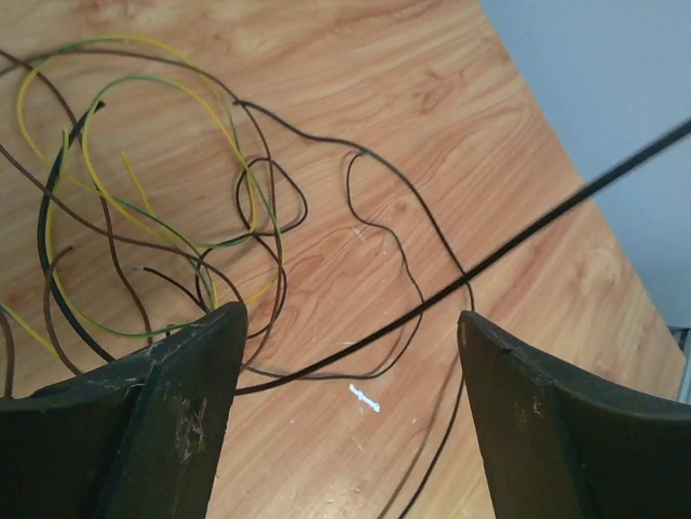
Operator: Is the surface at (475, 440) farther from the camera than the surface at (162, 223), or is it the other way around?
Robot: surface at (475, 440)
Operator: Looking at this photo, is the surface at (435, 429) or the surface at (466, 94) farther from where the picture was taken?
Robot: surface at (466, 94)
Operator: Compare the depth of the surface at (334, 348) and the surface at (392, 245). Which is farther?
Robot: surface at (392, 245)
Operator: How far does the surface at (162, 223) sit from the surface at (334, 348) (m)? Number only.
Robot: 0.117
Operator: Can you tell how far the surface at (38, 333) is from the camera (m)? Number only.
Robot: 0.174
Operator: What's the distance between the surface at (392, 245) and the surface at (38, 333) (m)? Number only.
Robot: 0.203
